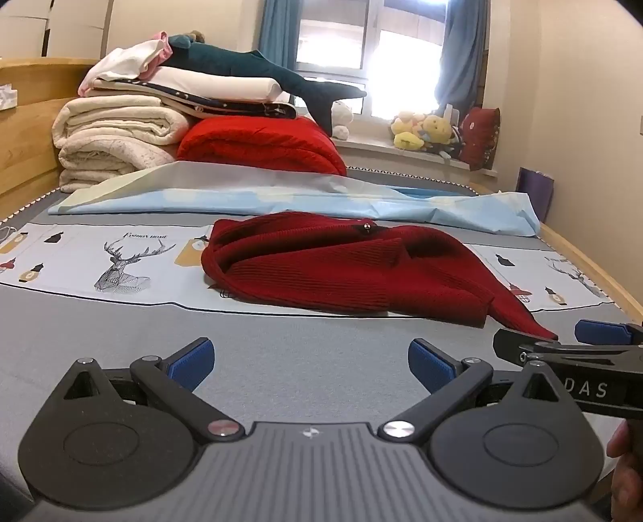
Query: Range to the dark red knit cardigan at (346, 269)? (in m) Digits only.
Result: 0.526
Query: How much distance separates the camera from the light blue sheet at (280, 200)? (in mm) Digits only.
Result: 876
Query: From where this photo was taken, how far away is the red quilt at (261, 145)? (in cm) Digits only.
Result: 87.3
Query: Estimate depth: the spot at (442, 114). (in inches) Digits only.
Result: 67.7
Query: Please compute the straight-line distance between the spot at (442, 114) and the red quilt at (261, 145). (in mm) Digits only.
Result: 1502
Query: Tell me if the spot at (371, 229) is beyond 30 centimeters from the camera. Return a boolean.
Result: true
